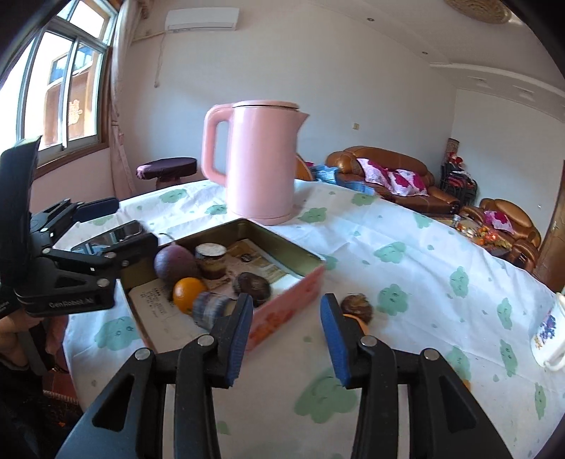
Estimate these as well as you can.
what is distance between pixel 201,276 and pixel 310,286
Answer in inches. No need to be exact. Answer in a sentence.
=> Going straight from pixel 201,276 to pixel 310,286 covers 5 inches.
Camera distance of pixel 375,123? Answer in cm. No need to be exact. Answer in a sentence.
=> The camera is separated from pixel 375,123 by 257 centimetres.
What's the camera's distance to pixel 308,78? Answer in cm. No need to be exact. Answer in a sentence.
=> The depth of pixel 308,78 is 203 centimetres.
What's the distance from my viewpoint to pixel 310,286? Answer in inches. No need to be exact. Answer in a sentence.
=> Pixel 310,286 has a depth from the camera of 9 inches.
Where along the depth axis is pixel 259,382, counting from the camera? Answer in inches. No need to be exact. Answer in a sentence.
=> Pixel 259,382 sits 6 inches from the camera.
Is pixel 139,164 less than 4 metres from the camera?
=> yes
